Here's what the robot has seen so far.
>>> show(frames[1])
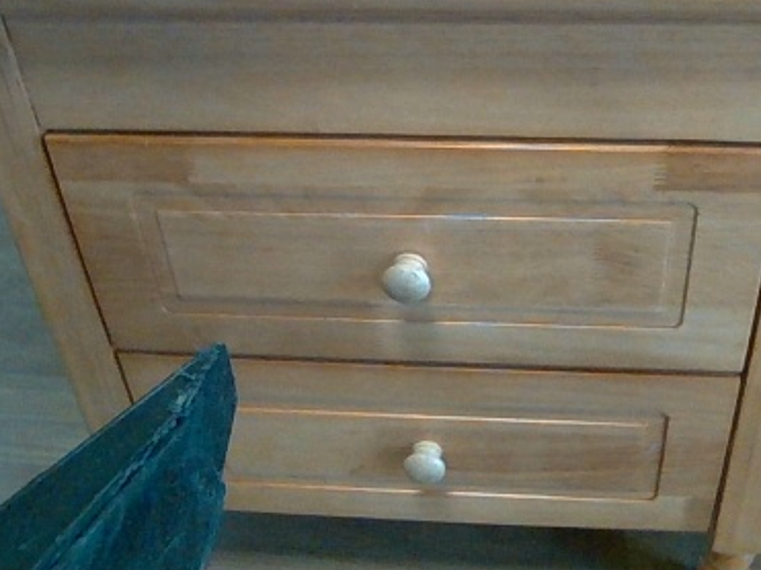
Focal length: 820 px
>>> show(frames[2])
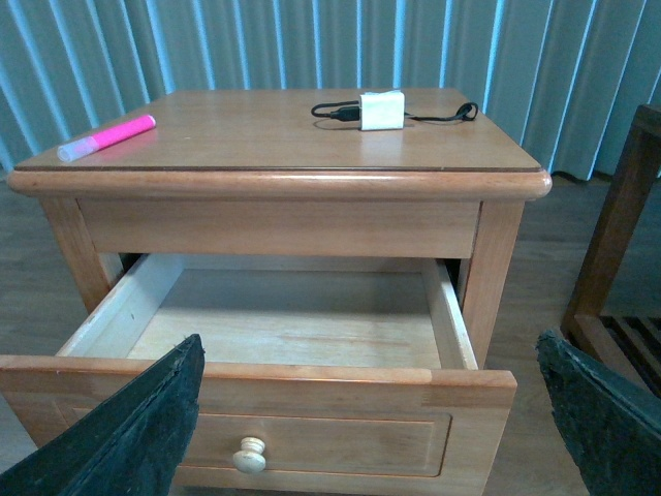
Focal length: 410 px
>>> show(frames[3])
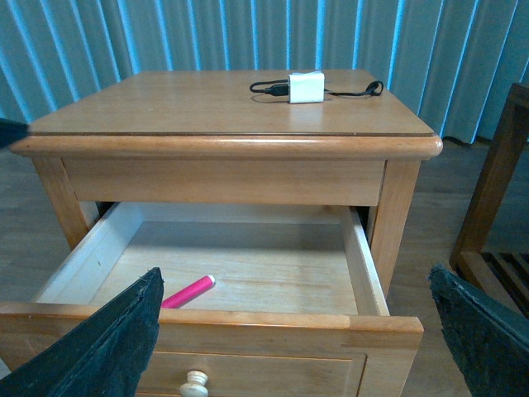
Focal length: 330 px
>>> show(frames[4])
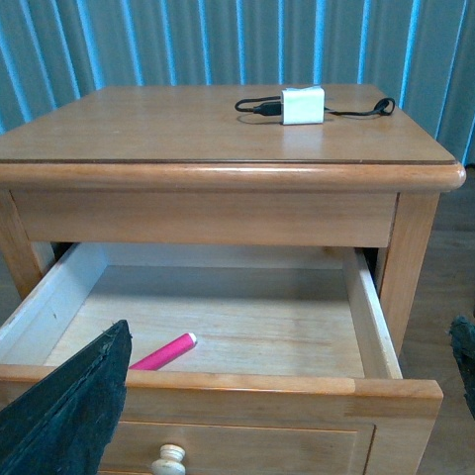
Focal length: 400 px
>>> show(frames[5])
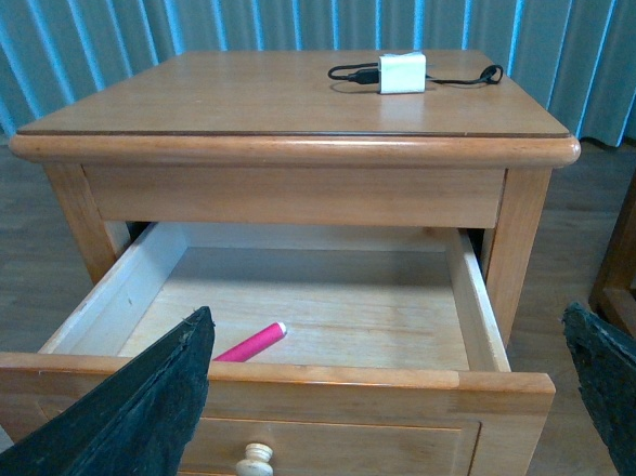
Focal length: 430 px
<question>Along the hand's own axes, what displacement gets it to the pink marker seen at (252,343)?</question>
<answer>Left 9.9 centimetres; down 23.6 centimetres; forward 22.1 centimetres</answer>
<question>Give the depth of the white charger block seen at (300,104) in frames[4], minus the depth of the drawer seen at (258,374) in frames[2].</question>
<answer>15.9 centimetres</answer>
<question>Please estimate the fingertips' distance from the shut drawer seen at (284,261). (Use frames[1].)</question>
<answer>36.4 centimetres</answer>
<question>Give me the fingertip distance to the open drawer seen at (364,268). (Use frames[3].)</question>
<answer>29.5 centimetres</answer>
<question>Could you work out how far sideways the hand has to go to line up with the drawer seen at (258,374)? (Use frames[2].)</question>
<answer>Left 5.8 centimetres</answer>
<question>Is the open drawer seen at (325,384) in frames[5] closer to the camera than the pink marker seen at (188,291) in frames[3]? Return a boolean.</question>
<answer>True</answer>
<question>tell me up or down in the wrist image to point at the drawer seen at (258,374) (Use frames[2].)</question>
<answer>Down</answer>
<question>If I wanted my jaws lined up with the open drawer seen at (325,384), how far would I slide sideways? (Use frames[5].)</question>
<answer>Left 2.1 centimetres</answer>
